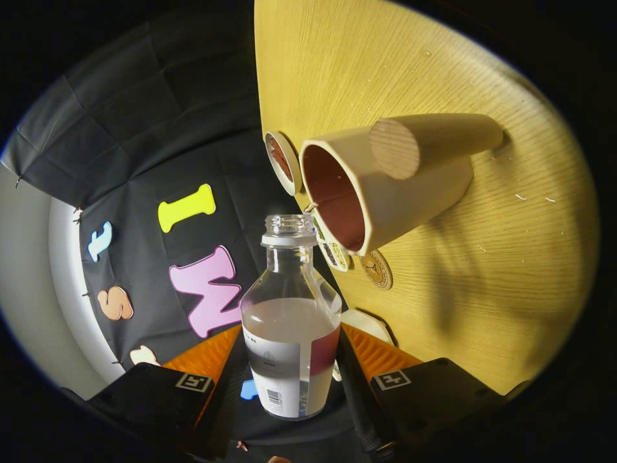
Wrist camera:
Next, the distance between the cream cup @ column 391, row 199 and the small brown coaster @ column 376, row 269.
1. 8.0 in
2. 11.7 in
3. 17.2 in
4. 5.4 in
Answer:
2. 11.7 in
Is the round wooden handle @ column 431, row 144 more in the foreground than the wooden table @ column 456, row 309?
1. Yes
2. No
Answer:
1. Yes
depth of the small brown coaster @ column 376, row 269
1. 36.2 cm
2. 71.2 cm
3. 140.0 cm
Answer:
1. 36.2 cm
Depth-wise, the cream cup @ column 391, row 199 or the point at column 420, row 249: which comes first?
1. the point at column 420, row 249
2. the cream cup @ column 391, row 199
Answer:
2. the cream cup @ column 391, row 199
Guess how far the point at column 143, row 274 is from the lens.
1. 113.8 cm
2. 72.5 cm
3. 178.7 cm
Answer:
2. 72.5 cm
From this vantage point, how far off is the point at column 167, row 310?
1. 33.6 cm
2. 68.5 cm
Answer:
2. 68.5 cm
